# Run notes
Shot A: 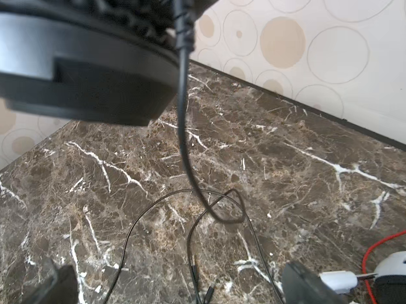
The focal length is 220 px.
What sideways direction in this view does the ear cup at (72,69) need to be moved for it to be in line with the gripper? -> right
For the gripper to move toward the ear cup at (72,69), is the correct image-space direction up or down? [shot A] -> up
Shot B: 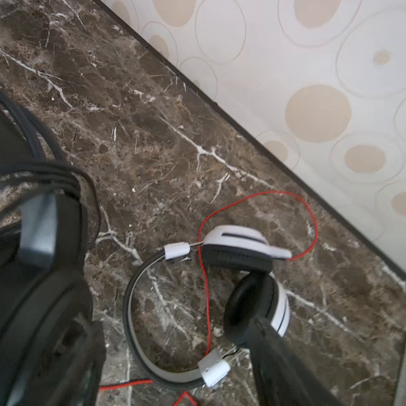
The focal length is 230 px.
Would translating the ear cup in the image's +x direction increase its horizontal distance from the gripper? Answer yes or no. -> yes
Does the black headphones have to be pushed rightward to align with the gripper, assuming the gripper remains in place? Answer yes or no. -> no
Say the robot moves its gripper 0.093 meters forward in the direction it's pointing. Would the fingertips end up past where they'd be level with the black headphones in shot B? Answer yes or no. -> no
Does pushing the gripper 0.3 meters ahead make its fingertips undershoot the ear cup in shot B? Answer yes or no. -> no
